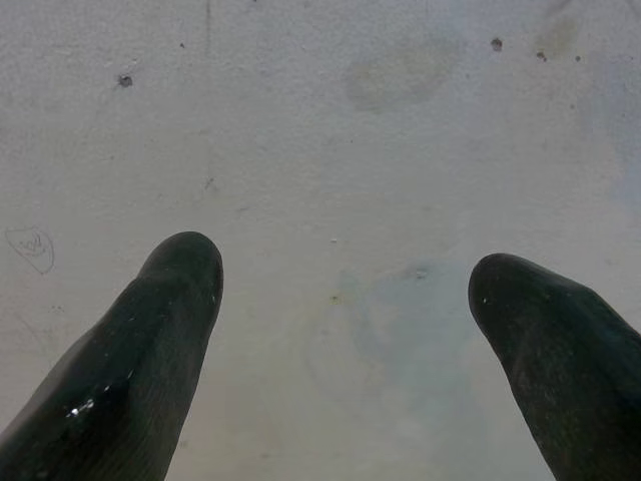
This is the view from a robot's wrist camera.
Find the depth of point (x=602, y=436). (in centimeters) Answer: 6.1cm
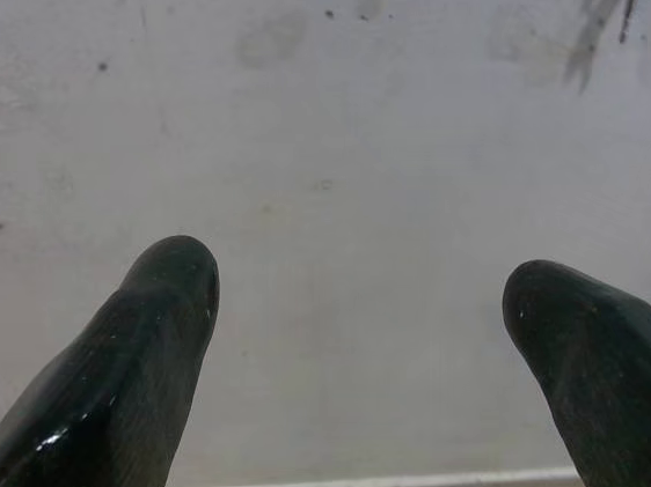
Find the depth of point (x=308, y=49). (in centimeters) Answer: 48.4cm
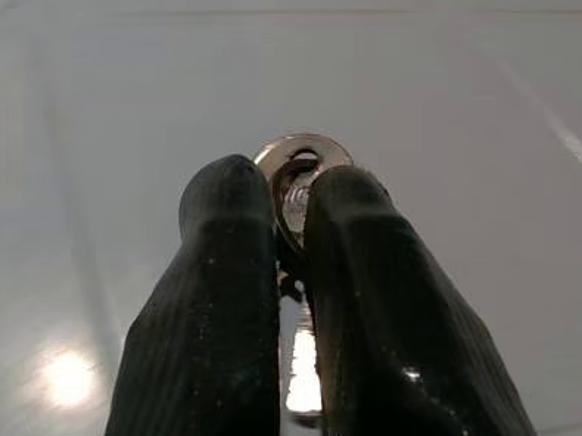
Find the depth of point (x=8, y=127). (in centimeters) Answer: 12.0cm
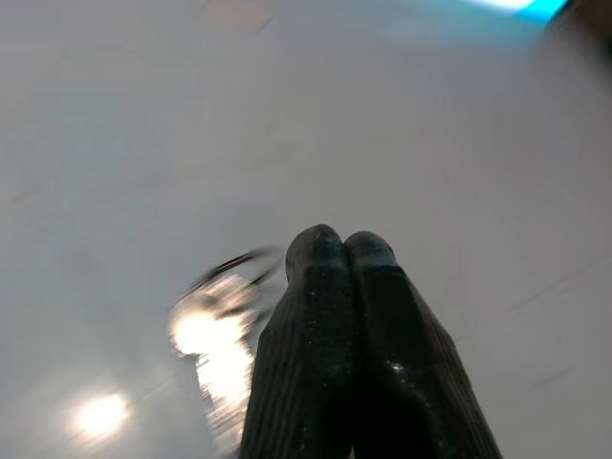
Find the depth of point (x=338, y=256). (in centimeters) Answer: 8.1cm
